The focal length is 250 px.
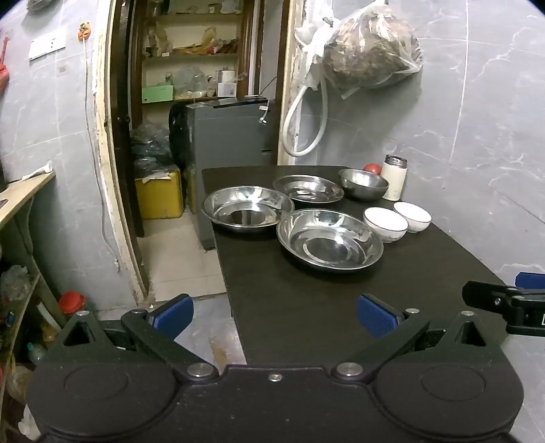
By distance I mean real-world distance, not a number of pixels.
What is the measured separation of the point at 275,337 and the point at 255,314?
0.125 feet

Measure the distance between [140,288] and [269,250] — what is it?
1.015 m

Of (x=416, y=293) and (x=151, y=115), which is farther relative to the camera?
(x=151, y=115)

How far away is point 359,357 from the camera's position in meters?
0.064

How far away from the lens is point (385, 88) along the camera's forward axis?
588 millimetres

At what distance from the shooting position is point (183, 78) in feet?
5.498

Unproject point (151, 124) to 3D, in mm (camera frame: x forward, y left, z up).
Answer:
(1668, 963, 839)

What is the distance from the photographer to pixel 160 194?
1.710 metres

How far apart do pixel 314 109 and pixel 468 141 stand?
643mm

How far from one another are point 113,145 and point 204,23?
1595 mm

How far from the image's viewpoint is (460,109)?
1.276ft

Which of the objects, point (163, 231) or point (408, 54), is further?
point (163, 231)

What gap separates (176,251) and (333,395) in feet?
5.347

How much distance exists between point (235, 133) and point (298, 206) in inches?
35.01

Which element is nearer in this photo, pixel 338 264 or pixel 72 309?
pixel 338 264

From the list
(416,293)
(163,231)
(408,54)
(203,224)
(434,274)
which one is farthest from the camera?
(163,231)

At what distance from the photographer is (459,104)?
1.264ft

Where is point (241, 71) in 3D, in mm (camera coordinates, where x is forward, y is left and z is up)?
(1786, 284, 1342)

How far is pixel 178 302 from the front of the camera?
0.122 meters

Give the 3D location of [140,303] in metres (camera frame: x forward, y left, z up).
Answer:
(1.146, 0.698, -0.364)

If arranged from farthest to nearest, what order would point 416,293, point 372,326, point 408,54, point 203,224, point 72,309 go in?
point 203,224
point 72,309
point 408,54
point 416,293
point 372,326

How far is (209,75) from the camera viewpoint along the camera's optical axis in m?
1.806

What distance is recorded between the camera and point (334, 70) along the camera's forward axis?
1.808 feet
